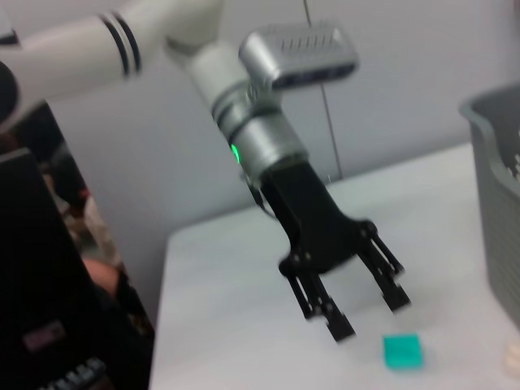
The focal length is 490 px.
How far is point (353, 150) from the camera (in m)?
0.796
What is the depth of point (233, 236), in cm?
73.1
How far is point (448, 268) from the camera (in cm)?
53.6
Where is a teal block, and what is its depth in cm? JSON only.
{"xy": [402, 350], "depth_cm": 43.9}
